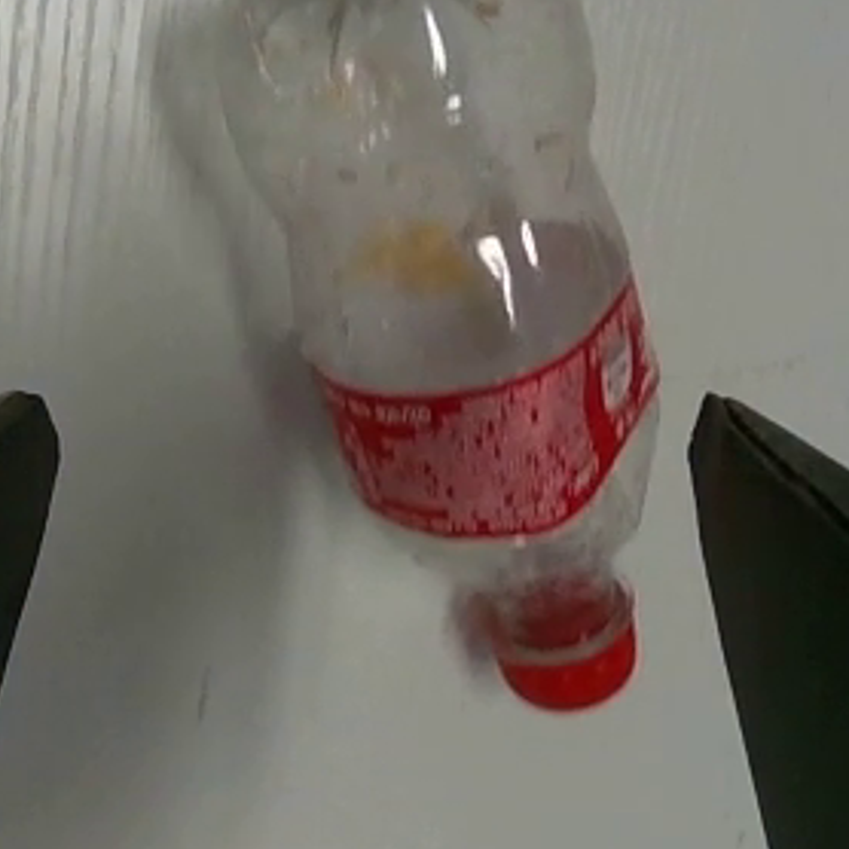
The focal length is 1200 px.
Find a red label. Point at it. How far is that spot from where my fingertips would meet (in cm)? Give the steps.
Where the fingertips would meet: at (368, 426), depth ~ 14.9 cm
Red label: at (502, 459), depth ~ 19.6 cm
Ahead = object depth - fingertip depth = 19.6 - 14.9 = 4.7 cm
Right of the fingertips ~ 2.0 cm
Down from the fingertips ~ 1.1 cm
Straight-line distance = sqrt(ahead**2 + right**2 + down**2) = sqrt(4.7**2 + 2.0**2 + 1.1**2) = 5.2 cm
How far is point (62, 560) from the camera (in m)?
0.223
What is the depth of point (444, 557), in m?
0.233
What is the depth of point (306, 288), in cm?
20.7
